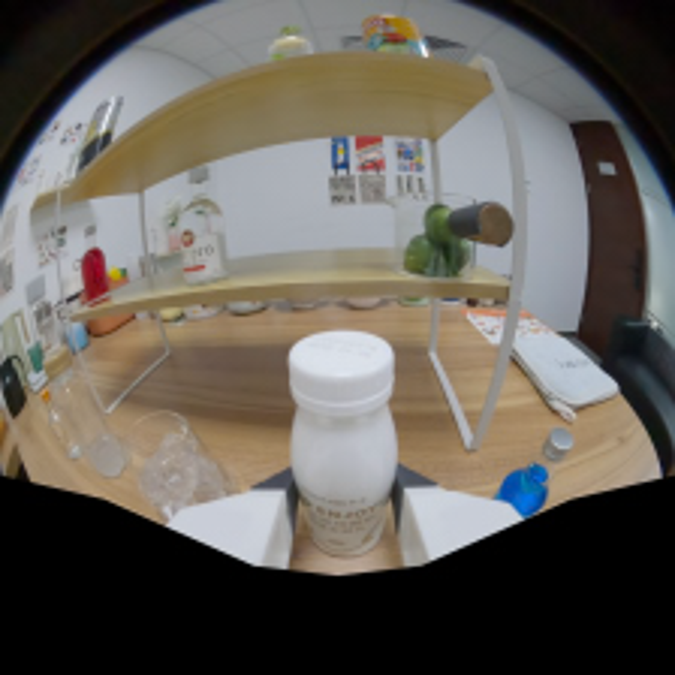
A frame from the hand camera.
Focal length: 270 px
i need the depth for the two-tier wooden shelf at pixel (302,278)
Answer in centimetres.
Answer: 17 centimetres
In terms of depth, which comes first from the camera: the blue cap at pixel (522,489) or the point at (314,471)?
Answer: The point at (314,471)
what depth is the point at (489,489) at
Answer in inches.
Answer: 7 inches
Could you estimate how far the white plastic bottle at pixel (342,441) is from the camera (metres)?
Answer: 0.09 metres
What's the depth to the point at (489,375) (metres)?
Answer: 0.33 metres
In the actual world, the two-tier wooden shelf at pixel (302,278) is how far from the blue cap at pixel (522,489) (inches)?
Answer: 8 inches
